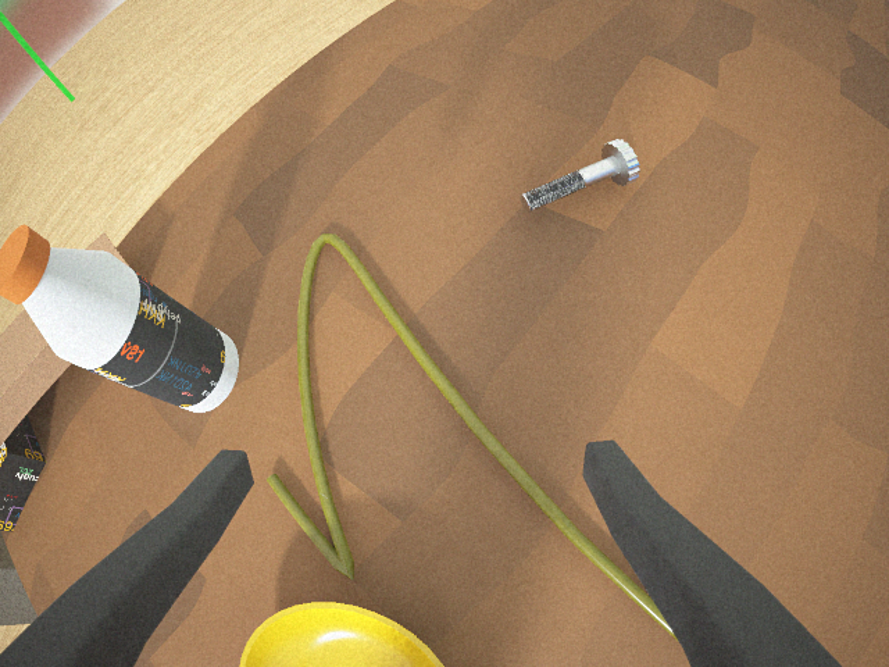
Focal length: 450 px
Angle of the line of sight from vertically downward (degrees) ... 23
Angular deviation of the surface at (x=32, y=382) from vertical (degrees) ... 0
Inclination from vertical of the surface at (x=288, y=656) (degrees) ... 52
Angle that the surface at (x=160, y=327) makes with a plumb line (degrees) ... 0
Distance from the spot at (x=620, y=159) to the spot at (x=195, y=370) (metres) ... 0.268
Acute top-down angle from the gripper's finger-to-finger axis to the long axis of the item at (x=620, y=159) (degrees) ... 23
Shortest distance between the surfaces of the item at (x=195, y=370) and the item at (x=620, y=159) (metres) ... 0.193
